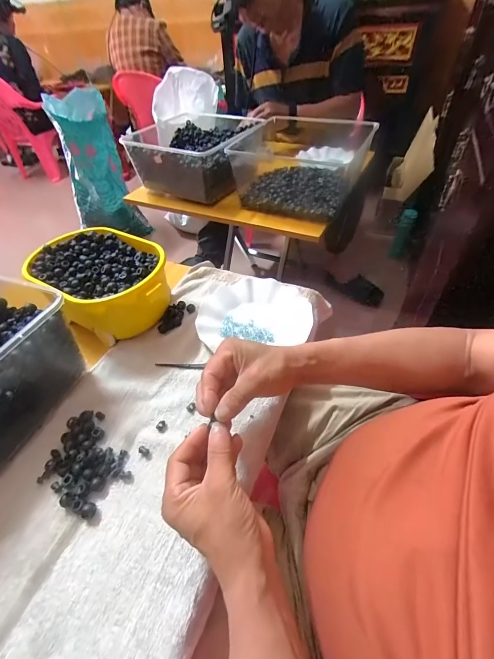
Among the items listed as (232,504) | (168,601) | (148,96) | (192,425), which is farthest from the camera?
(148,96)

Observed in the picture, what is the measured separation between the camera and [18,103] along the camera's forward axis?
199.8 cm

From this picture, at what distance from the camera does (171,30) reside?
6.634 feet

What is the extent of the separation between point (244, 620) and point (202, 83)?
1678 mm

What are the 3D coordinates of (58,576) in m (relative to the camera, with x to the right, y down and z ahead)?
(-0.185, 0.243, 0.305)

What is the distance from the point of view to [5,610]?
0.944 feet

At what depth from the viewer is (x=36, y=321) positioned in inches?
13.71

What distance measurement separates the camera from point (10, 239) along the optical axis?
1.761 meters

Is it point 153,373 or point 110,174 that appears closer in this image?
point 153,373

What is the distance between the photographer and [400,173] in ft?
4.995

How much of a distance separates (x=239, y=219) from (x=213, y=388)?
0.574 metres

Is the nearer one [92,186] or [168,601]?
[168,601]

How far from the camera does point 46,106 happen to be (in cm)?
126.1

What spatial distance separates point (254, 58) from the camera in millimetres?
1086

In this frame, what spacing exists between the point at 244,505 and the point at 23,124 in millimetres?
2834

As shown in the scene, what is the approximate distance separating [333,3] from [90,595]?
1664 millimetres

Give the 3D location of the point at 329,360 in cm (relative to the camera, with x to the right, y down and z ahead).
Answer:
(9.8, 3.7, 36.8)

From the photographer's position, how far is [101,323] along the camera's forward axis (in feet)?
1.530

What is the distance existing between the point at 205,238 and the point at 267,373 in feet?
3.219

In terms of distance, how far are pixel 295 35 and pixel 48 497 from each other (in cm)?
135.9

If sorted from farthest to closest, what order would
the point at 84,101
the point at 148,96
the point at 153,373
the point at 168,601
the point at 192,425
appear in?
the point at 148,96 > the point at 84,101 > the point at 153,373 > the point at 192,425 > the point at 168,601

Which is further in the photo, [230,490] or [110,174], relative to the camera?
[110,174]

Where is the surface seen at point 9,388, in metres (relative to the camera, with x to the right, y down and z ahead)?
(-0.270, 0.068, 0.352)
